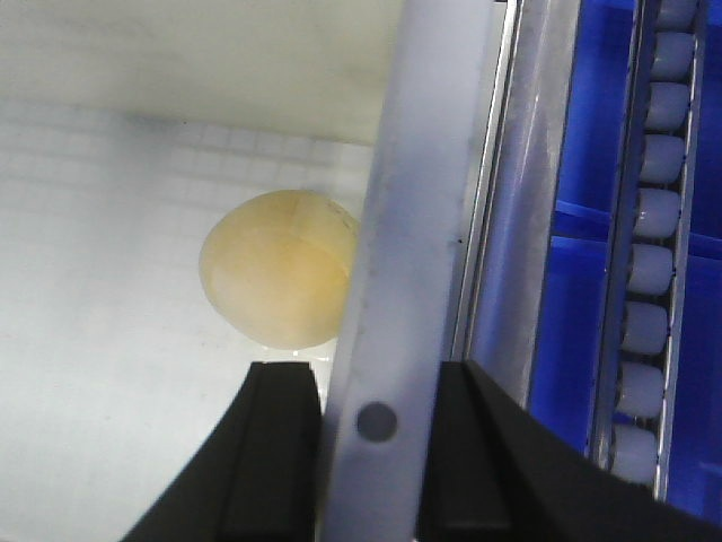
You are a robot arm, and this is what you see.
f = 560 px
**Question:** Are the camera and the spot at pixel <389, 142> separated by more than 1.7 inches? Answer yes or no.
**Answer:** yes

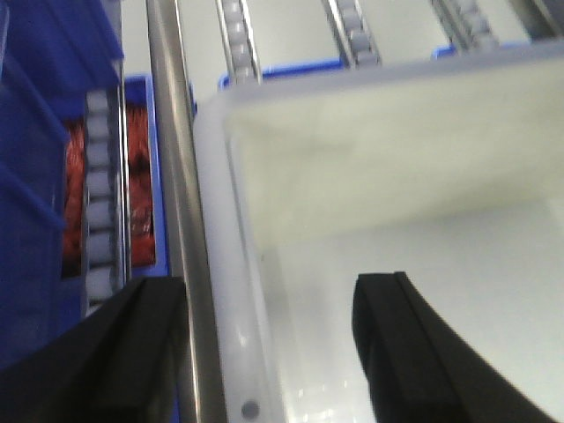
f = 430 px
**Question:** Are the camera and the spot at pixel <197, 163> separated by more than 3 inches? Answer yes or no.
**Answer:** yes

